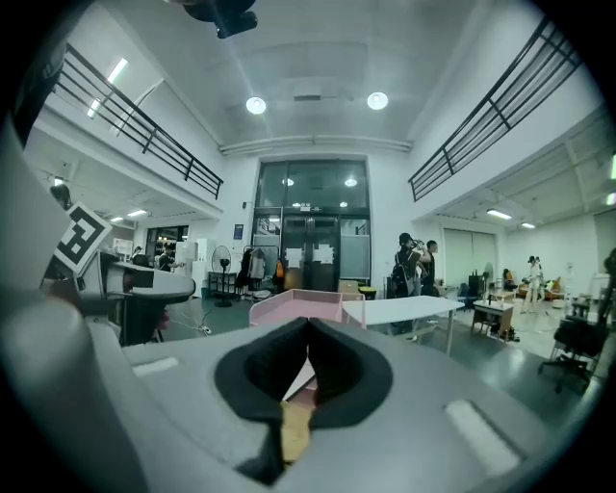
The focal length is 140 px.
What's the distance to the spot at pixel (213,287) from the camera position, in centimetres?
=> Maybe 364.0 cm.
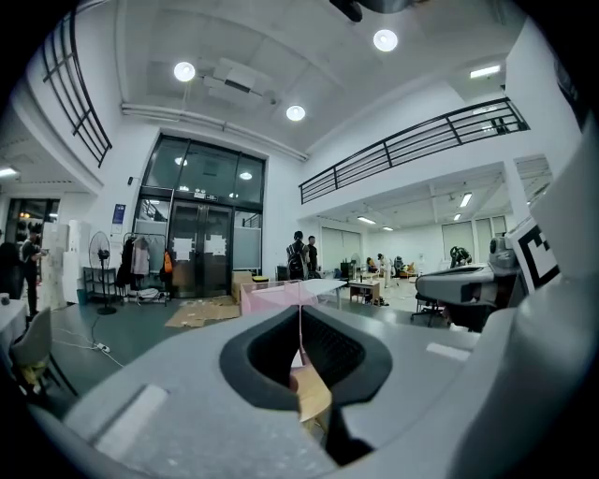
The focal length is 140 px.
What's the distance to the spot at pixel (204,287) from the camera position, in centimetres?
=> Maybe 308.7 cm.
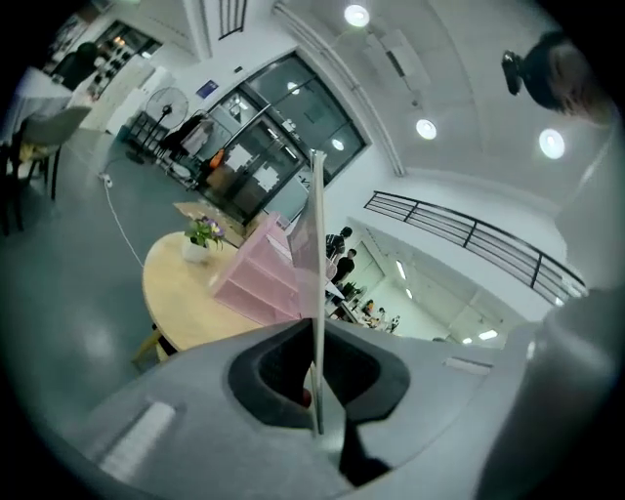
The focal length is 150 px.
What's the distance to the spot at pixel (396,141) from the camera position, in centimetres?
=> Maybe 356.3 cm.
